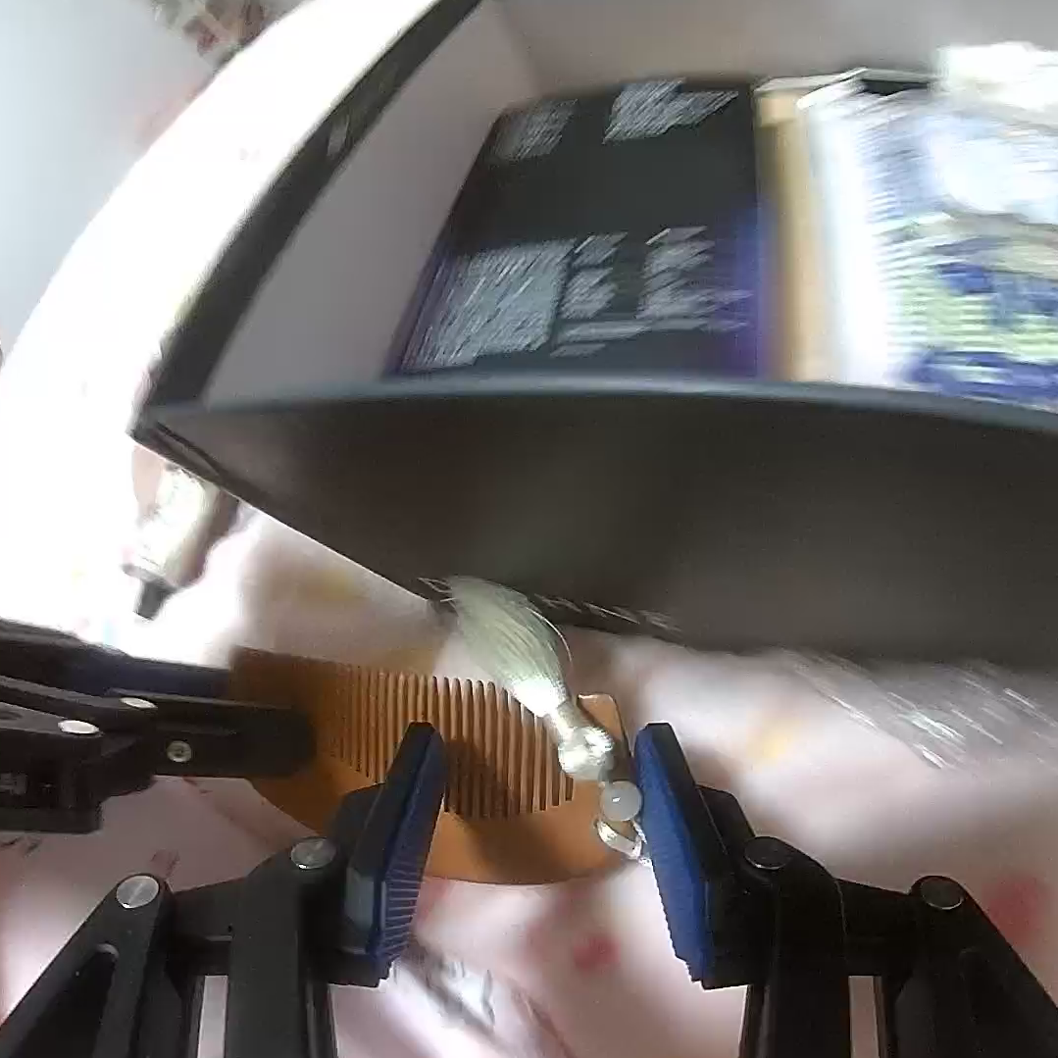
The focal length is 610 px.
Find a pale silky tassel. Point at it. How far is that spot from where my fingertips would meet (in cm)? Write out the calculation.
Where the fingertips would meet: pixel (538, 748), depth ≈ 12.9 cm
Pale silky tassel: pixel (506, 634), depth ≈ 13.7 cm
Forward = object depth - fingertip depth = 13.7 - 12.9 = 0.8 cm
Right of the fingertips ≈ -0.7 cm
Down from the fingertips ≈ -2.4 cm
Total distance = √(forward² + right² + down²) = √(0.8² + (-0.7)² + (-2.4)²) = 2.6 cm
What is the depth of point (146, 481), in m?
0.282
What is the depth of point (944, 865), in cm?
9.6
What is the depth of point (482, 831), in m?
0.134
